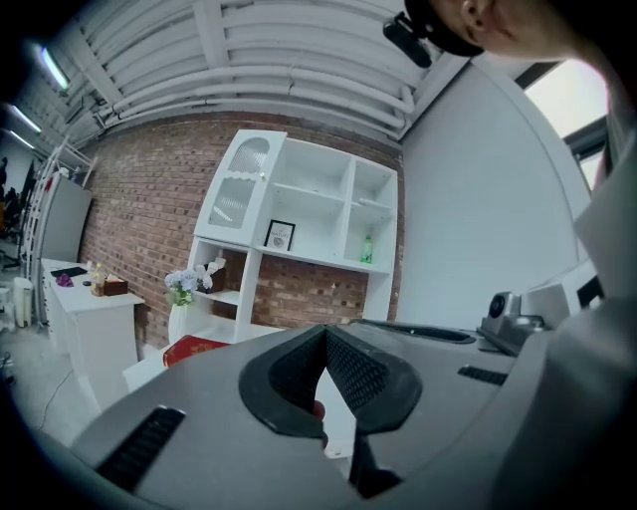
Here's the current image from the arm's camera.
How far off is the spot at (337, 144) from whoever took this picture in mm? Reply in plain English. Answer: The depth is 1138 mm.
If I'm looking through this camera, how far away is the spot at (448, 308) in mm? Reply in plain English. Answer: It's 686 mm away.
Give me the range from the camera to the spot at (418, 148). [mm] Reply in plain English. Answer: I'd estimate 1052 mm.
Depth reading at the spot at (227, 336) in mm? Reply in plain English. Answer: Approximately 680 mm.
